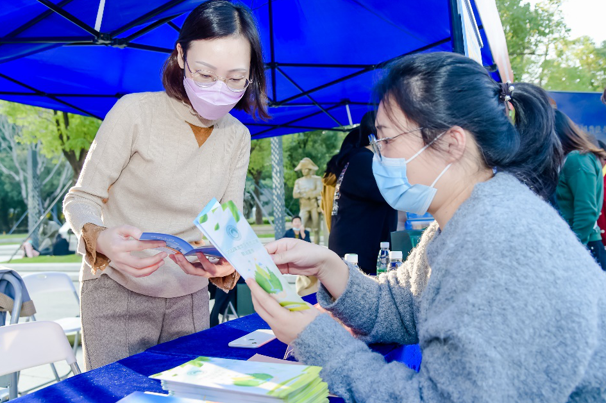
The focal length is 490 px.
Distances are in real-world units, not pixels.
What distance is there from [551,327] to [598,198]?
10.3 ft

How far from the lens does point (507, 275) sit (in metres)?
0.90

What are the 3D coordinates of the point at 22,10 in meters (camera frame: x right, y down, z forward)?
(-1.75, -1.19, 3.06)

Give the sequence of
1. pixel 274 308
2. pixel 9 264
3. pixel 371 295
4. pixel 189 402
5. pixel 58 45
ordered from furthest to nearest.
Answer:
pixel 9 264 → pixel 58 45 → pixel 371 295 → pixel 274 308 → pixel 189 402

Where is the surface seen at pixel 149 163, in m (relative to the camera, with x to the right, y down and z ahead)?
(-0.56, -0.14, 1.78)

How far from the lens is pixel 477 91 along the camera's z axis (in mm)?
1236

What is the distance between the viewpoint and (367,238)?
3381 millimetres

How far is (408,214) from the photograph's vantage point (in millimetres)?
6015

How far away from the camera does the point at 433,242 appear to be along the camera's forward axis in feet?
4.59

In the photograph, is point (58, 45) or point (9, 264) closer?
point (58, 45)

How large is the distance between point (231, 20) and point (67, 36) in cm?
196

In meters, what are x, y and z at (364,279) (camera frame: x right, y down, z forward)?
(0.21, 0.26, 1.66)

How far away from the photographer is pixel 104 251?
150cm

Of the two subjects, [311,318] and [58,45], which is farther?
[58,45]

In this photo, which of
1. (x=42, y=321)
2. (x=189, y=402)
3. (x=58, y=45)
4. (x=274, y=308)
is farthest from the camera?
(x=58, y=45)

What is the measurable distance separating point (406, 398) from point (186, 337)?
1001mm

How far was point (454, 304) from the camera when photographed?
94 cm

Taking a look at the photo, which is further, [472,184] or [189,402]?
[472,184]

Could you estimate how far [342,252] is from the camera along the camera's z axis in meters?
3.43

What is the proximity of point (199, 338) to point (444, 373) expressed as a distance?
3.41ft

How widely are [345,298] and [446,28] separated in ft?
10.6

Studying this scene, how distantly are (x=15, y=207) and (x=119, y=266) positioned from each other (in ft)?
128

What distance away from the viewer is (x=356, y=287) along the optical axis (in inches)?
63.1
